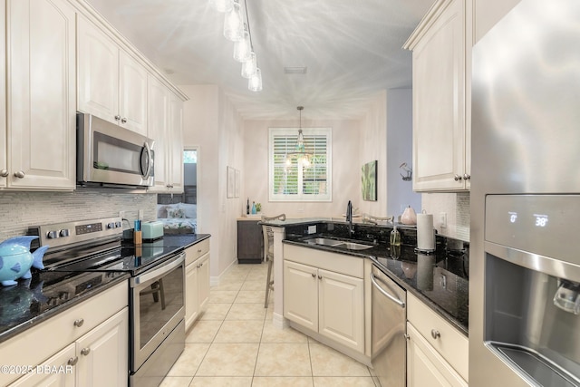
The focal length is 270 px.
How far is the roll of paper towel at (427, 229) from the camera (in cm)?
203.9
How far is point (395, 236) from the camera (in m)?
2.23
